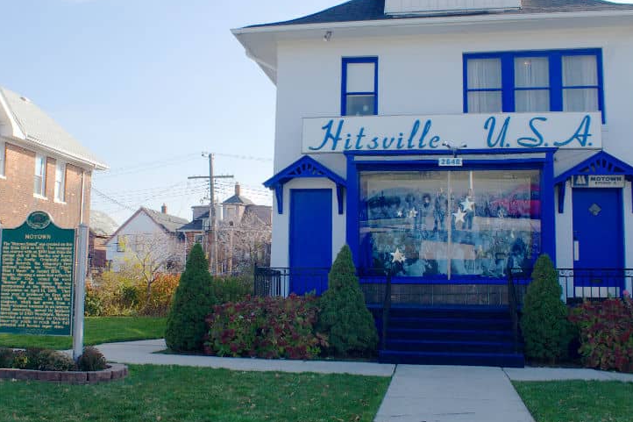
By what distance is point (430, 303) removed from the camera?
1626 centimetres

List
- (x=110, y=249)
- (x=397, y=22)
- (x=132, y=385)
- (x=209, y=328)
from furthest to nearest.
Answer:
1. (x=110, y=249)
2. (x=397, y=22)
3. (x=209, y=328)
4. (x=132, y=385)

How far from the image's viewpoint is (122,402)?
8.56 m

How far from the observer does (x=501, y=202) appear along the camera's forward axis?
17204mm

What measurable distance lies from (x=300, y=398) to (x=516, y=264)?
8927 millimetres

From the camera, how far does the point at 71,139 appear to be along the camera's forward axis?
109ft

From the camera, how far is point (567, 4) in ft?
56.9

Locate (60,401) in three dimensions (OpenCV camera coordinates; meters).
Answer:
(-2.90, 2.15, 8.47)

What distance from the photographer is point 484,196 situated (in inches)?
681

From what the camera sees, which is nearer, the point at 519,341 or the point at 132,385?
the point at 132,385

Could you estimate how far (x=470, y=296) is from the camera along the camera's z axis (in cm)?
1621

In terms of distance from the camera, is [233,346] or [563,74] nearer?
[233,346]

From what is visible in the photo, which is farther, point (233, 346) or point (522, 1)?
point (522, 1)

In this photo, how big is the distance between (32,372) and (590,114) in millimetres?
12081

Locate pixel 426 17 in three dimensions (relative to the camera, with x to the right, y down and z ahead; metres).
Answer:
(2.46, -4.32, 17.02)

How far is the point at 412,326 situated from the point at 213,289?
3.89m

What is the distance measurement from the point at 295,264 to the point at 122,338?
4.15 meters

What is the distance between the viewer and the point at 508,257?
55.8ft

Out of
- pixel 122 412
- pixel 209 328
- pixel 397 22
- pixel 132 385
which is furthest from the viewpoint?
pixel 397 22

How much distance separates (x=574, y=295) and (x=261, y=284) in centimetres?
650

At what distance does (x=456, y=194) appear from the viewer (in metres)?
17.4

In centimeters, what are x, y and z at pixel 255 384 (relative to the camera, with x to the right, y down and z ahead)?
(-82, 234, 1022)

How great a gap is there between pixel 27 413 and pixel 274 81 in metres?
14.8
